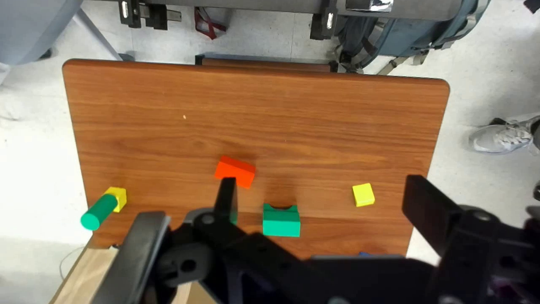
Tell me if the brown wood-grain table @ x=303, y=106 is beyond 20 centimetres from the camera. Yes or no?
Yes
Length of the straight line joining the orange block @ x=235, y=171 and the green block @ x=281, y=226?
roughly 11.5 centimetres
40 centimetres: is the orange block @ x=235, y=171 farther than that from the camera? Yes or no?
Yes
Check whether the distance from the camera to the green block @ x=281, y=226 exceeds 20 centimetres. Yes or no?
Yes
